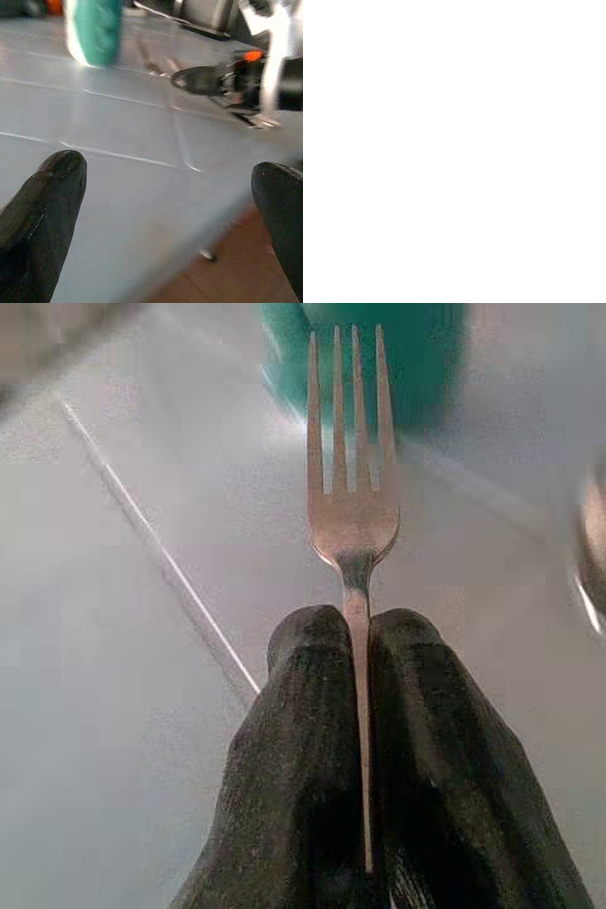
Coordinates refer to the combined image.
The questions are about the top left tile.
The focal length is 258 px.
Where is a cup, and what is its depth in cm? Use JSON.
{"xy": [94, 32], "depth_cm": 32.9}
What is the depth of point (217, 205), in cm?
17.7
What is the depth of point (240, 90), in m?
0.246
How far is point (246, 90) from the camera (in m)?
0.242
